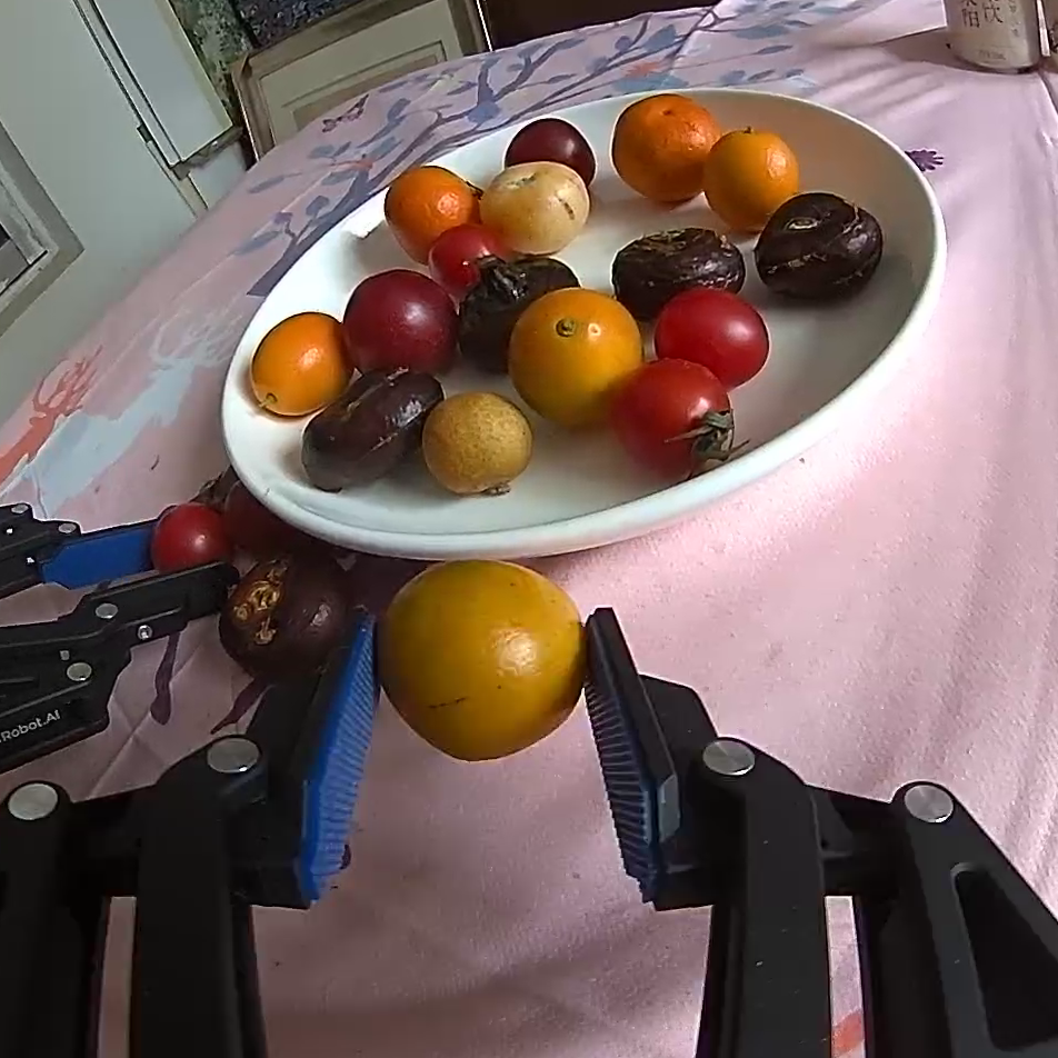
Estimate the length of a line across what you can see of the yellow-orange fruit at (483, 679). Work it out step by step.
Physical size ~ 3.4 cm
Endpoints: (474, 560), (490, 761)
Apparent size = sqrt((490 - 474)**2 + (761 - 560)**2) = 202 px
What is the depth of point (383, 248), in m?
0.31
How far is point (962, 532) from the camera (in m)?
0.13
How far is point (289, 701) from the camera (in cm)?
9.1
